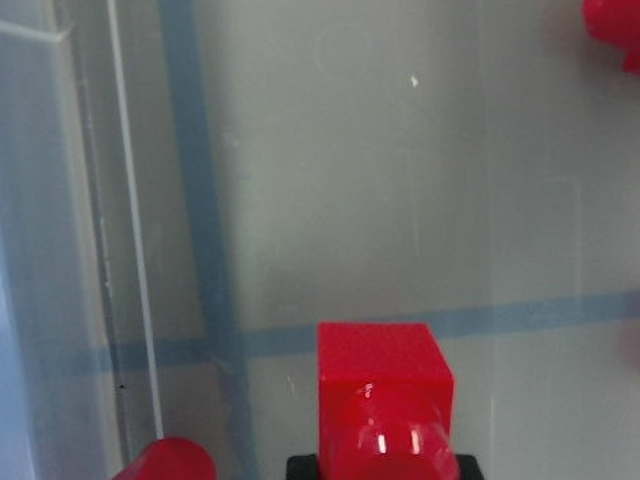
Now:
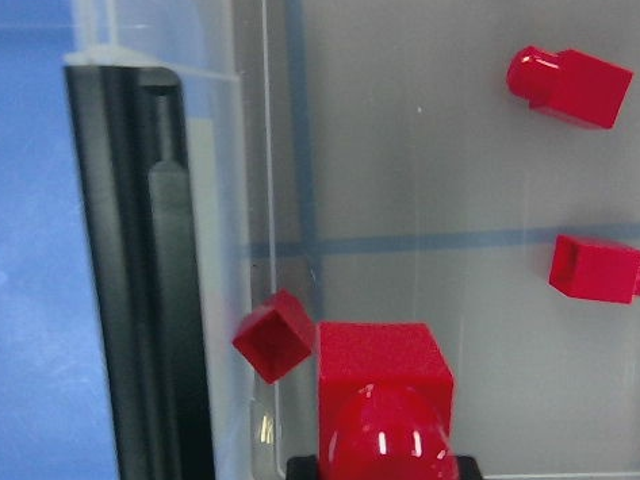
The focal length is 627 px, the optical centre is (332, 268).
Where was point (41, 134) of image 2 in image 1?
out of view
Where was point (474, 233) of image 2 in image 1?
[524, 306]
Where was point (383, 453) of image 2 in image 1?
moved
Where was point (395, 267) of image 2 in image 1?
hidden
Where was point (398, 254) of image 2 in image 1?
hidden
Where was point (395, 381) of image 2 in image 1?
moved
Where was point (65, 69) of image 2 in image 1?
out of view
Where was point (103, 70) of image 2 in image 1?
out of view
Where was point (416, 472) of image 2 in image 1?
moved
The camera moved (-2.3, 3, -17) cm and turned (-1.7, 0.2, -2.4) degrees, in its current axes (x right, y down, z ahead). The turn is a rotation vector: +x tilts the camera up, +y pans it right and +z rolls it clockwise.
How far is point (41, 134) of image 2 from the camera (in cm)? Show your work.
Same point in image 1: out of view, so can't triangulate
Depth by eye ≈ 35.2 cm
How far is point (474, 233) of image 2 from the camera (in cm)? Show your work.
Same point in image 1: (524, 306)
Lens distortion: small
Corrected for the turn = (524, 306) rotated by (1.7, -0.2, 2.4) degrees = (520, 295)
Disparity in y = 295 - 233 = 62 px
Pixels from centre = 295 - 268 = 27 px
Depth = (focal length · move down - pixels from centre · move ahead) / disparity = (627 · 3 - 27 · (-17)) / 62 = (1881 - (-459)) / 62 = 2340 / 62 = 37.7 cm
